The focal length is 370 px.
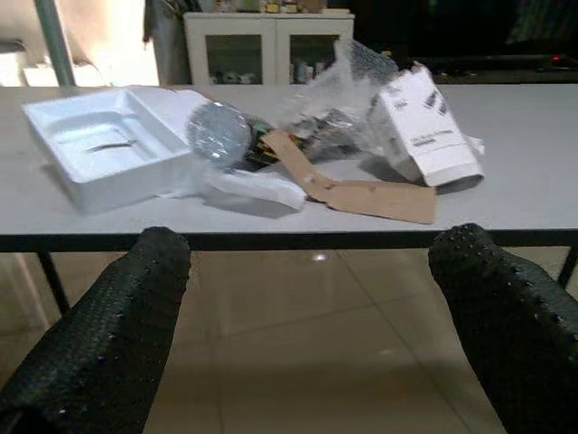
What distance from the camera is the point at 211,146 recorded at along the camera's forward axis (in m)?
0.316

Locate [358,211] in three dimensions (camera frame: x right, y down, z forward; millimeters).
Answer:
(55, -1, 291)

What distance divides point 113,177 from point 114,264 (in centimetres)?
23.4

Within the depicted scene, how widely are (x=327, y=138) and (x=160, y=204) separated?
0.183m

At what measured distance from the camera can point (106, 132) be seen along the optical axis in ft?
1.233

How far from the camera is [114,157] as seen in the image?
335 millimetres

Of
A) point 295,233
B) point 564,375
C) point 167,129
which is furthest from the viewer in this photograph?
point 167,129

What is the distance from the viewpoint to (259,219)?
0.919 feet

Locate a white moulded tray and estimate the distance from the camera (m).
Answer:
[104, 146], 0.352 m

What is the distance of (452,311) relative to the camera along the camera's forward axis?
3.66 inches

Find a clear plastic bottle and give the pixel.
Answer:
(218, 135)

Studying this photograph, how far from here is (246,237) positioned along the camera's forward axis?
0.271 m

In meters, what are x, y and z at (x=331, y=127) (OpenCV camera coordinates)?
(0.045, -0.089, 0.386)

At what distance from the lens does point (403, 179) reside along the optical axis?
1.139ft

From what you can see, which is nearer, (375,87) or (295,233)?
(295,233)

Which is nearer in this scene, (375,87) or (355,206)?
(355,206)

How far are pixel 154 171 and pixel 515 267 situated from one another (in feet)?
0.915

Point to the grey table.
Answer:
[533, 108]

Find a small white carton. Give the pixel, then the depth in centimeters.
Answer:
(424, 127), 33.5 centimeters

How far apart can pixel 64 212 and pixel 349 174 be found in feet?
0.793

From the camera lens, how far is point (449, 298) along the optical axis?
9.5 centimetres
